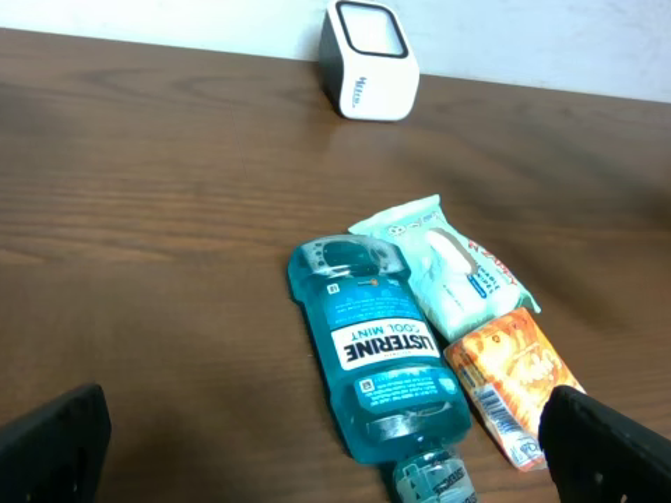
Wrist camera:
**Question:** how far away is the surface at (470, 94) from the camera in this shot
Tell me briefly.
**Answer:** The surface at (470, 94) lies at roughly 62.8 centimeters from the camera.

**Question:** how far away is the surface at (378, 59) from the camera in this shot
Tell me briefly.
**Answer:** The surface at (378, 59) lies at roughly 46.1 centimeters from the camera.

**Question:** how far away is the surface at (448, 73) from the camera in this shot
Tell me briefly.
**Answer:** The surface at (448, 73) lies at roughly 65.8 centimeters from the camera.

